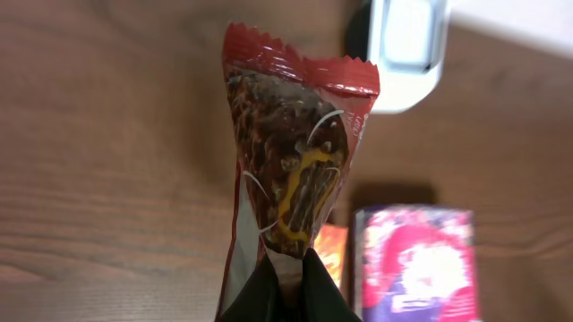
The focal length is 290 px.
The distance from the surface at <543, 41> to the surface at <315, 270> is 621 mm.
Of the surface at <47, 229> and the surface at <322, 76>, nearest the camera position is the surface at <322, 76>.
A string stretched from the surface at <209, 266> to the surface at <483, 42> would measure 496 mm.
The estimated depth of the surface at <543, 41> from the camera is 478 mm.
The photo places the surface at <315, 270> at a depth of 76 mm.
The direct distance between the surface at <47, 229> and the surface at <322, 76> works out to 268 mm.
Looking at the surface at <483, 42> and the surface at <209, 266>, what sits nearer the lens is the surface at <209, 266>.
